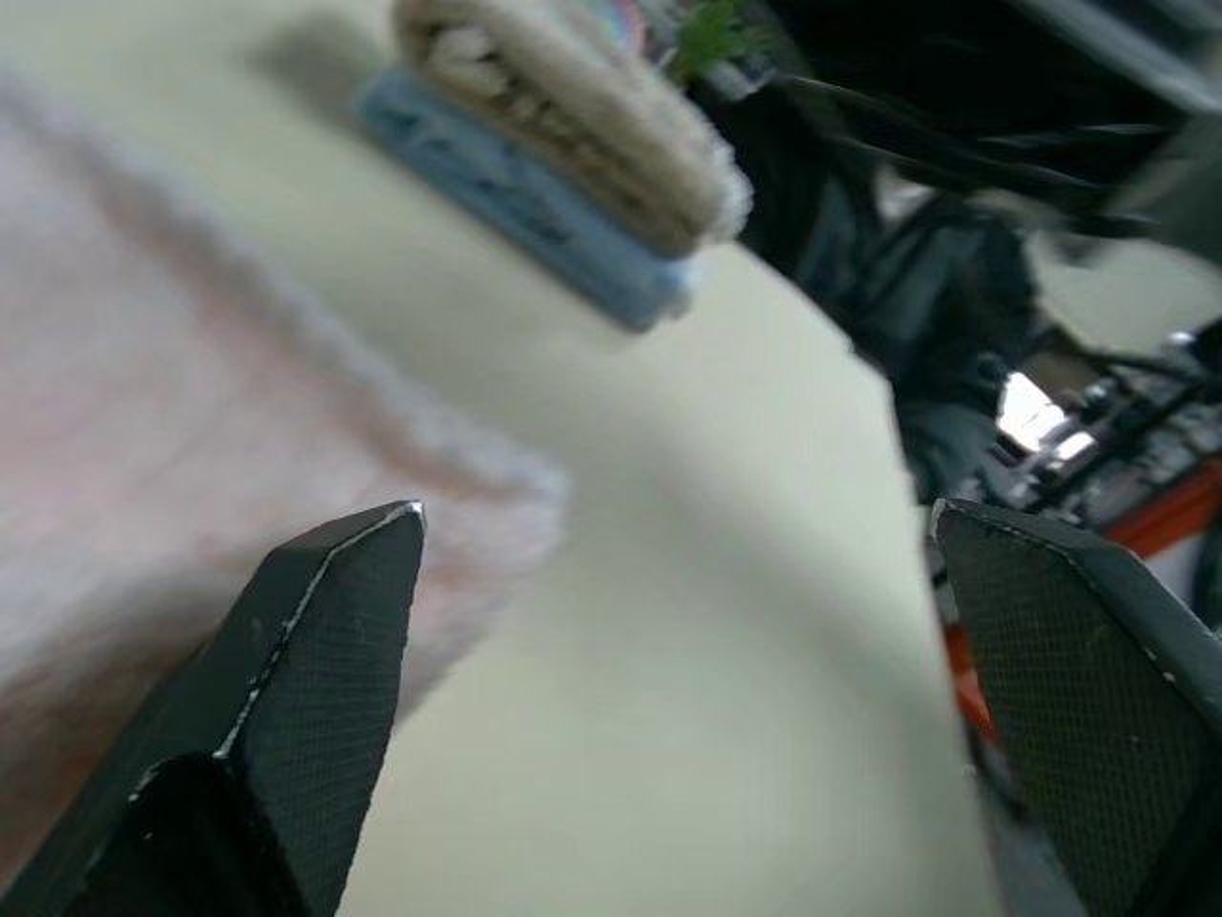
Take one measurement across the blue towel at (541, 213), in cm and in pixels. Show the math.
Physical span: about 16.6 cm
Edges: (362, 97), (680, 304)
Apparent span = sqrt((680 - 362)^2 + (304 - 97)^2) = 379 px
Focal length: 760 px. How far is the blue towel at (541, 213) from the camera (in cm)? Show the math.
Depth = focal length * physical span / apparent span = 760 * 16.6 / 379 = 33.3 cm
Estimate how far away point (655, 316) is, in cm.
36.1
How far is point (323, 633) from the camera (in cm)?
6.9
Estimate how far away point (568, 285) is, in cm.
36.7
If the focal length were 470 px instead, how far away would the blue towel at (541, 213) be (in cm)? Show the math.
Depth = focal length * physical span / apparent span = 470 * 16.6 / 379 = 20.6 cm
